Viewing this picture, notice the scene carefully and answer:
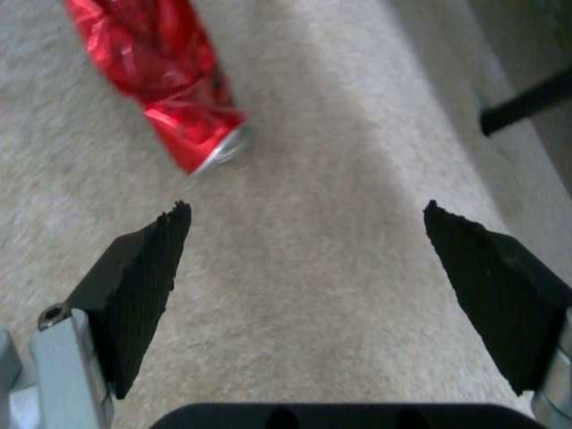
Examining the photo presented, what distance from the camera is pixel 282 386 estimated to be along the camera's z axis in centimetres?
21.6

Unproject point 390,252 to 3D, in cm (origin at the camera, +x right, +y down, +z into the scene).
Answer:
(9.9, 2.6, 27.8)

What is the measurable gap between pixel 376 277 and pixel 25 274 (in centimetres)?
25.4

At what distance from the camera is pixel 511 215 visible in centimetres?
37.1

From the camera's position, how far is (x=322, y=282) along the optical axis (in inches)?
9.55

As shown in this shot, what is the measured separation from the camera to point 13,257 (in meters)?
0.162

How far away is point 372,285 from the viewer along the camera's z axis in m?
0.264

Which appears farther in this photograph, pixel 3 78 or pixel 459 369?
pixel 459 369

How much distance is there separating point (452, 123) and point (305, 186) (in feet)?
0.708

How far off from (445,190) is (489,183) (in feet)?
0.273

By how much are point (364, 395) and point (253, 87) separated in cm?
21.7

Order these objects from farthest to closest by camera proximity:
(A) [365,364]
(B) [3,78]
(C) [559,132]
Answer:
1. (C) [559,132]
2. (A) [365,364]
3. (B) [3,78]

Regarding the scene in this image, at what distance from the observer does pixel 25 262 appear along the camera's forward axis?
0.538ft

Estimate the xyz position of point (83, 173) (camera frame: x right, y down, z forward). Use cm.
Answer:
(-13.0, -2.0, 18.2)

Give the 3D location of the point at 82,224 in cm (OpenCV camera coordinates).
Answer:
(-12.7, 0.4, 17.8)

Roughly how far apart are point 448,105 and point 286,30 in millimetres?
214

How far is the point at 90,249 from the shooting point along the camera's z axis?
0.178 meters

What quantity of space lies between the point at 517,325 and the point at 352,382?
0.594 feet

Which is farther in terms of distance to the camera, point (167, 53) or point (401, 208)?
point (401, 208)

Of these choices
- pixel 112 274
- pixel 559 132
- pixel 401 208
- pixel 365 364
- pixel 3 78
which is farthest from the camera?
pixel 559 132

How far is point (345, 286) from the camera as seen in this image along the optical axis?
25.2cm

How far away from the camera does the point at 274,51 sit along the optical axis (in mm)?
254

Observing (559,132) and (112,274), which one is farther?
(559,132)
